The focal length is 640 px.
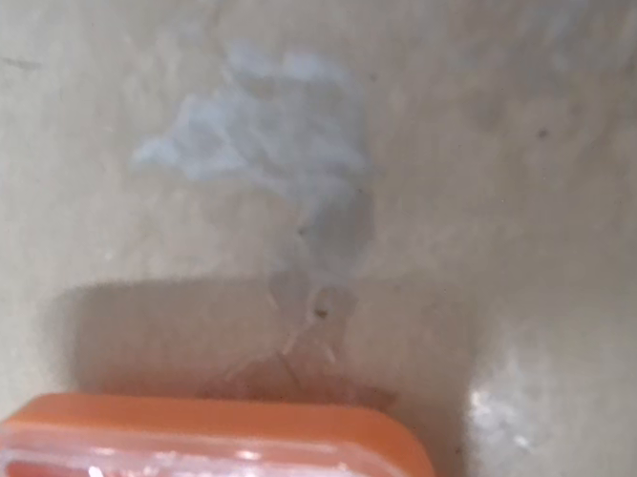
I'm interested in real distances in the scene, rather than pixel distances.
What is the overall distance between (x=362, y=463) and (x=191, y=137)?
0.150 ft

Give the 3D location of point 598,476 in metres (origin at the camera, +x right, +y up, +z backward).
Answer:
(0.039, -0.031, -0.084)

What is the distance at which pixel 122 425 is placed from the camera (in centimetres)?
9.0

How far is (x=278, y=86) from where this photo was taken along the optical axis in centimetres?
8.3

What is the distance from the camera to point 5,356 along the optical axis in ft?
0.374

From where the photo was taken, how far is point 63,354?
0.359 feet

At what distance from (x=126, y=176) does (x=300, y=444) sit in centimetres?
4.3

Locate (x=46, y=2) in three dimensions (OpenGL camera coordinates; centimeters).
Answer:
(-3.5, 2.8, -9.0)

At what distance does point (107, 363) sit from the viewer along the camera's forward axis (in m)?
0.107

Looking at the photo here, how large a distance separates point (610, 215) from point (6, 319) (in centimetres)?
9.6

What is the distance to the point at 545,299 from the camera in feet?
0.262

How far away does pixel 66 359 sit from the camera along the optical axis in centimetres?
10.9

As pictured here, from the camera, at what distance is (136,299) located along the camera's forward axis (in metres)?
0.101

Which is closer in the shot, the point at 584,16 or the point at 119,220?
the point at 584,16

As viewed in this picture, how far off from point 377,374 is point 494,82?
0.130 ft

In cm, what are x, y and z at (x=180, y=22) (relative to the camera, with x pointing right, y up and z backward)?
(-1.7, 2.4, -8.5)

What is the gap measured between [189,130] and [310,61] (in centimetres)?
1.9

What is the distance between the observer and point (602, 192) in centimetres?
7.4

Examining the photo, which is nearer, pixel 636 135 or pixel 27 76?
pixel 636 135

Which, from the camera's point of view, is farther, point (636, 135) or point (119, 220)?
point (119, 220)
